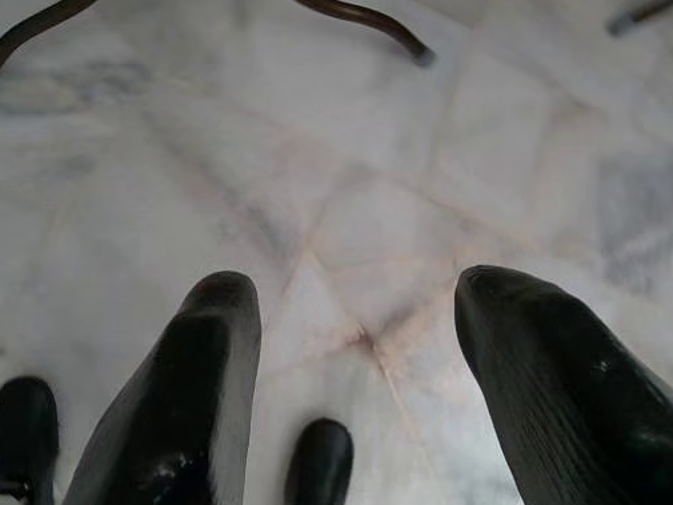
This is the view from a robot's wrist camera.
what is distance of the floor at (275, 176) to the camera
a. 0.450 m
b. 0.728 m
b. 0.728 m
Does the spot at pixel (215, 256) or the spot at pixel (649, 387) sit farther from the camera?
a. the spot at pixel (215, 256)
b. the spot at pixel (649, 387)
a. the spot at pixel (215, 256)
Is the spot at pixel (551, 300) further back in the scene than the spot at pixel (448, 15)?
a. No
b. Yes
a. No
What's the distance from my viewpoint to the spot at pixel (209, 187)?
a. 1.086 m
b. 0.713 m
b. 0.713 m
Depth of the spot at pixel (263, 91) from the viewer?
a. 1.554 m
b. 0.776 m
b. 0.776 m
